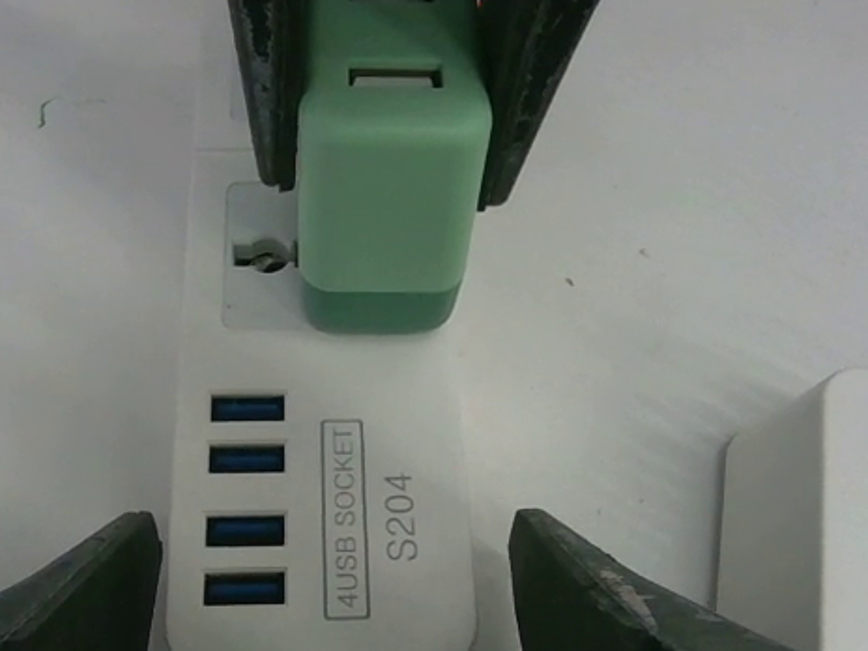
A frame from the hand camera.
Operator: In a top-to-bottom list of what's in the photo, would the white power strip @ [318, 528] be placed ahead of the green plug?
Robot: no
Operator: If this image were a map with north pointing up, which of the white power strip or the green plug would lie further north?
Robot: the green plug
